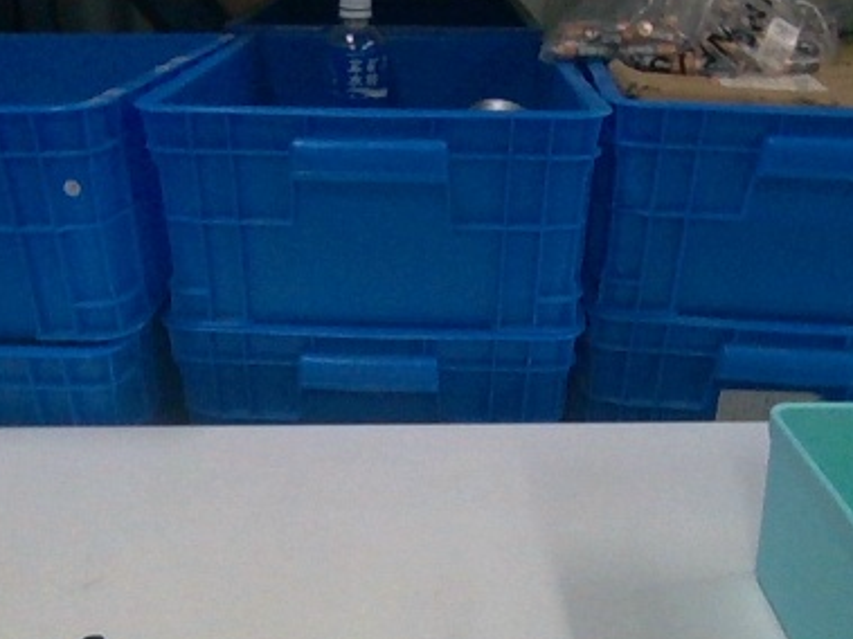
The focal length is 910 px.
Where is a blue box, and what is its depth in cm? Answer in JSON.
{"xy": [428, 212], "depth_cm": 62.7}
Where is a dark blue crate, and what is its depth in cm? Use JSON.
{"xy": [734, 212], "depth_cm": 65.7}
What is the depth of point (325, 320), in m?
0.674
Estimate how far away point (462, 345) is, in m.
0.675
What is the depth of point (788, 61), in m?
0.802
